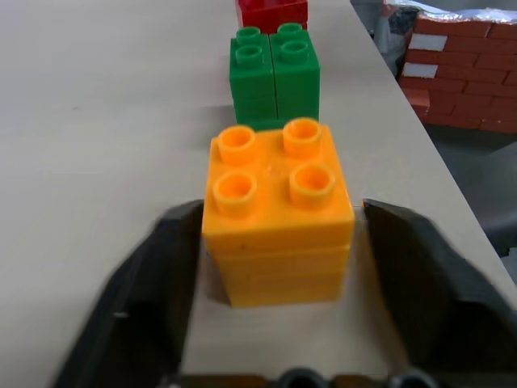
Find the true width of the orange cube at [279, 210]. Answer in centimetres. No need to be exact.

Approximately 3 centimetres.

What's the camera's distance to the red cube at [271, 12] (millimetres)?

Approximately 138 millimetres.

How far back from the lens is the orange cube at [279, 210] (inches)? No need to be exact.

Approximately 3 inches.

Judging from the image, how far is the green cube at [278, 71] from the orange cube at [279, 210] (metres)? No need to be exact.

Approximately 0.06 metres.

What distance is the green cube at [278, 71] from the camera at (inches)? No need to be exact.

Approximately 4 inches.

